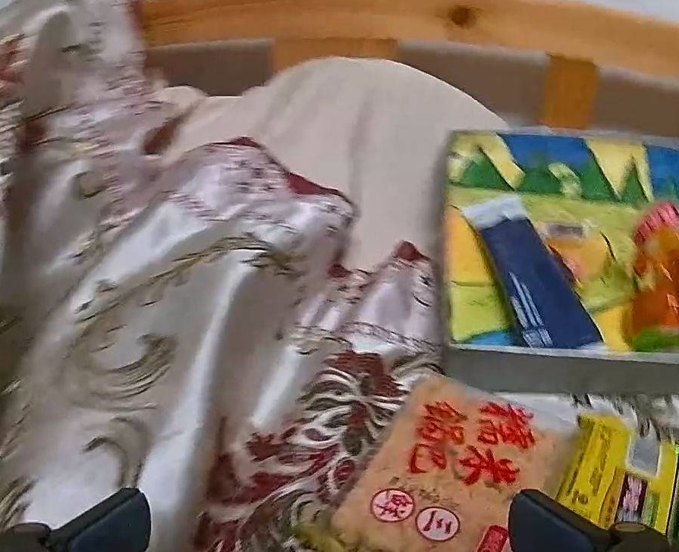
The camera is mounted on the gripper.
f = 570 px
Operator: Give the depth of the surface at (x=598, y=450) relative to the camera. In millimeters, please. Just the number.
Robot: 224
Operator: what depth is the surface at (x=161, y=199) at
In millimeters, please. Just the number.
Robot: 330
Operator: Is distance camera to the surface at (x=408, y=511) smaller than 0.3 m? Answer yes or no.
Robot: yes
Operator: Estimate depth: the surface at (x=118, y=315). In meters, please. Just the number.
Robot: 0.247
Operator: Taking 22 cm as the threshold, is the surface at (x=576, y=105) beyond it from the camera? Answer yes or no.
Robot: yes
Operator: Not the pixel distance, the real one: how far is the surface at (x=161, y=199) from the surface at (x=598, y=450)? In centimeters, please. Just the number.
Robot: 27.7
